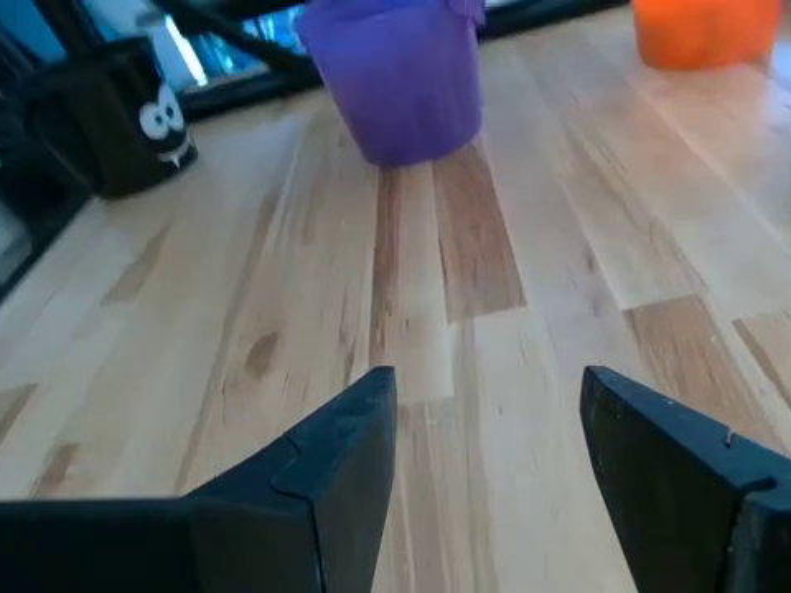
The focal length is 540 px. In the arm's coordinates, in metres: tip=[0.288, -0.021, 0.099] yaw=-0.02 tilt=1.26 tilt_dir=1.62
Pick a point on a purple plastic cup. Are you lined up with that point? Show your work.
Purple plastic cup: at (391, 46)
Spot straight below the gripper: below the picture
Error right in the picture ≈ -0.051 m
Error up in the picture ≈ 0.320 m
Picture right, in the arm's axes = (cos(yaw), sin(yaw)) = (cos(-0.02), sin(-0.02)) = (1.000, -0.020)
Picture up, in the arm's axes = (-sin(yaw), cos(yaw)) = (0.020, 1.000)
Move = error right × picture right + error up × picture up = -0.051 × (1.000, -0.020) + 0.320 × (0.020, 1.000) = (-0.045, 0.321) m
New position = tip + move = (0.288, -0.021) + (-0.045, 0.321) = (0.243, 0.300) m
Distance to move = √((-0.045)² + 0.321²) = 0.324 m
Lined up (within 0.02 m)? 0.324 ≥ 0.02, so no
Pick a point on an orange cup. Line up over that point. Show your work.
Orange cup: at (697, 33)
Spot straight below the gripper: below the picture
Error right in the picture ≈ 0.180 m
Error up in the picture ≈ 0.393 m
Picture right, in the arm's axes = (cos(yaw), sin(yaw)) = (cos(-0.02), sin(-0.02)) = (1.000, -0.020)
Picture up, in the arm's axes = (-sin(yaw), cos(yaw)) = (0.020, 1.000)
Move = error right × picture right + error up × picture up = 0.180 × (1.000, -0.020) + 0.393 × (0.020, 1.000) = (0.188, 0.389) m
New position = tip + move = (0.288, -0.021) + (0.188, 0.389) = (0.476, 0.368) m
Distance to move = √(0.188² + 0.389²) = 0.432 m
Lined up already (within 0.02 m)? 0.432 ≥ 0.02, so no
